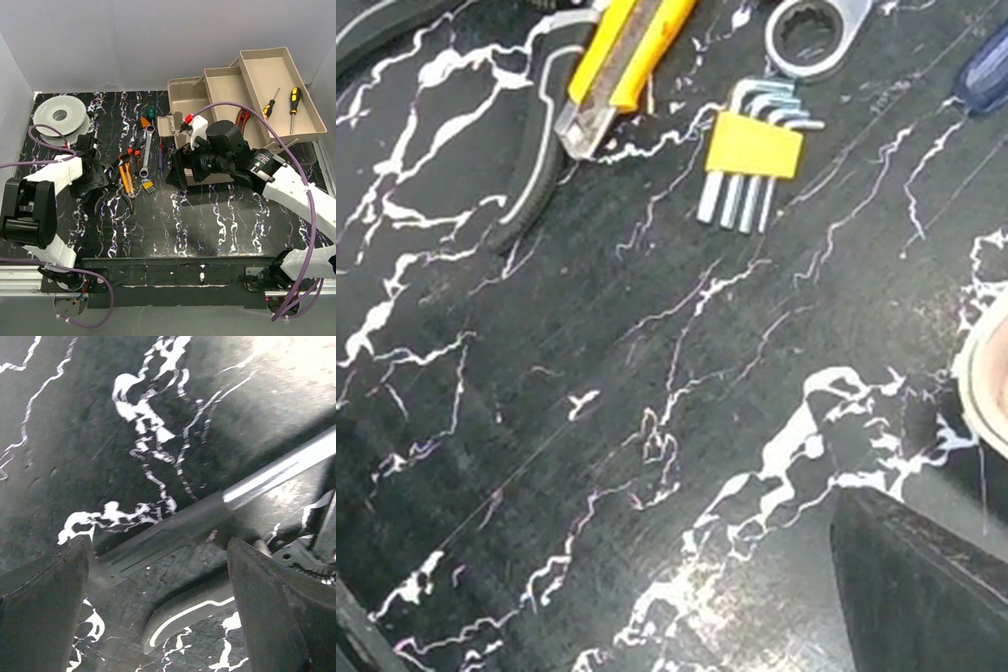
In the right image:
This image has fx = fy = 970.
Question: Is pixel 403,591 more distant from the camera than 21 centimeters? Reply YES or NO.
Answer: YES.

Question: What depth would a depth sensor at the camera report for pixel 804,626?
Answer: 35.5 centimeters.

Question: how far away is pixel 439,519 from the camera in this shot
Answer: 39.3 centimeters.

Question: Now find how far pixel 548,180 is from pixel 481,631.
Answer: 18.6 centimeters.

